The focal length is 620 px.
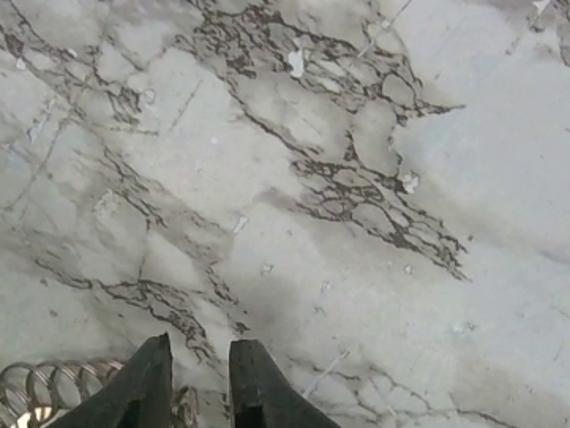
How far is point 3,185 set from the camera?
0.656ft

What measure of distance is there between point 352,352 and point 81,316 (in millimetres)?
93

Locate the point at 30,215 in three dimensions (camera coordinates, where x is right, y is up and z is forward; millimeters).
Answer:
(-84, 0, 201)

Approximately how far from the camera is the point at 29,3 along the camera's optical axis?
0.669 feet

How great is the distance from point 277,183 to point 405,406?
88mm

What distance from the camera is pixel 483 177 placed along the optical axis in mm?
220

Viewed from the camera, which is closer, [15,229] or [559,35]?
[15,229]

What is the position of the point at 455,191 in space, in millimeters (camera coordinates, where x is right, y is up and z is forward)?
(58, 7, 219)

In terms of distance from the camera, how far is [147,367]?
114mm

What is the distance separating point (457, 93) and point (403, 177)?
1.33 inches

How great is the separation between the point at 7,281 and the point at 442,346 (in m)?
0.15

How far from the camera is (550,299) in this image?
22.1 cm

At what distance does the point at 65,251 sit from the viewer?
7.93 inches

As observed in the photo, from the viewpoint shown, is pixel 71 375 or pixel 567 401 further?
pixel 567 401

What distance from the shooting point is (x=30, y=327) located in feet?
0.65

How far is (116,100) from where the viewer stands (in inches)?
8.11

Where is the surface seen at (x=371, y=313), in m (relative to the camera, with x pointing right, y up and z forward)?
(0.029, -0.034, 0.213)

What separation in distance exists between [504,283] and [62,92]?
16.3 cm

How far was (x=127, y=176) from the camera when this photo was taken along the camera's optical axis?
0.673 feet

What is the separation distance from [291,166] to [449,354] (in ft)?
0.28
